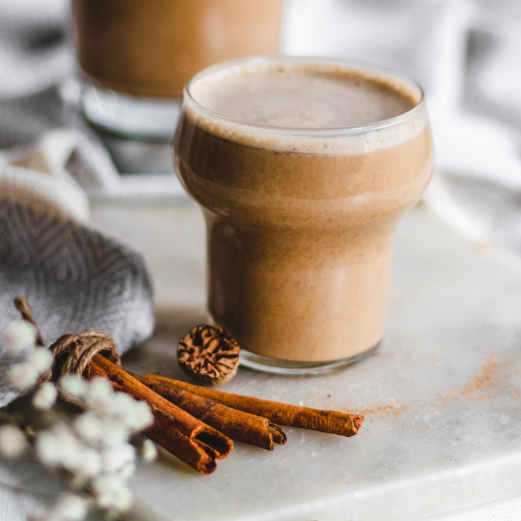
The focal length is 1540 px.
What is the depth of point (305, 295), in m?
0.507
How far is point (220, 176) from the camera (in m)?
0.491
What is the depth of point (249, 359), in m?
0.522
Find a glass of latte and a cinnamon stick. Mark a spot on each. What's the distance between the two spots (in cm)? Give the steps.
Glass of latte: at (300, 199), depth ≈ 48.3 cm
Cinnamon stick: at (275, 410), depth ≈ 48.2 cm
Difference across the image ≈ 6.6 cm
Depth difference = 48.3 - 48.2 = 0.1 cm
Distance = √(difference across the image² + depth difference²) = √(6.6² + 0.1²) = 6.6 cm
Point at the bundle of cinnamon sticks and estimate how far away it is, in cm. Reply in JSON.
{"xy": [196, 405], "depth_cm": 48.0}
